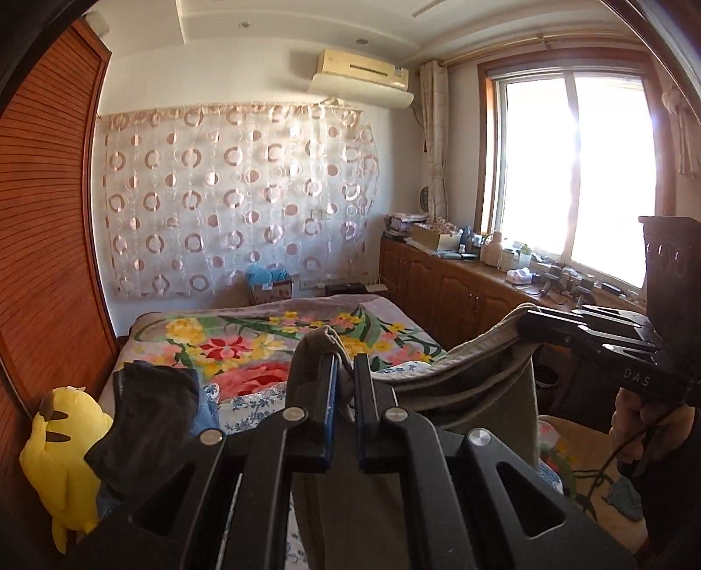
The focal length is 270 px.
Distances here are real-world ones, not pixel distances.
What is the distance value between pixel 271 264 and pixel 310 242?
0.358 metres

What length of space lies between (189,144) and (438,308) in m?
2.134

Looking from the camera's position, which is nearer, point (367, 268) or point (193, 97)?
point (193, 97)

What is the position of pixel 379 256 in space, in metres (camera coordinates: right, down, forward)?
(0.272, -0.312, 2.415)

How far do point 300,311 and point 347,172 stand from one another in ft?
4.061

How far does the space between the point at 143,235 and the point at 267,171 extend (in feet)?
3.463

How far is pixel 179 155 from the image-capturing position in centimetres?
145.3

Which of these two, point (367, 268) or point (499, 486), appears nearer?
point (499, 486)

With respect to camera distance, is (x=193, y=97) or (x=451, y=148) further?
(x=451, y=148)

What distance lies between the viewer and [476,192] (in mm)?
1813

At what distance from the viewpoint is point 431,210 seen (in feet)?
6.890

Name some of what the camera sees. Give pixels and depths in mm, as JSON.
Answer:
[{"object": "grey pants", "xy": [482, 376], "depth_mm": 155}]

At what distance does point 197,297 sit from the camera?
73.62 inches

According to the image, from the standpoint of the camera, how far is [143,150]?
4.267 feet

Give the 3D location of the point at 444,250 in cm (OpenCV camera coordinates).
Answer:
(68.2, -29.4, 183.1)

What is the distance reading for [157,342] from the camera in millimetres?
978

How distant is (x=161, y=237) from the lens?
1601 mm

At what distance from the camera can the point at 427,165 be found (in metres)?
2.120
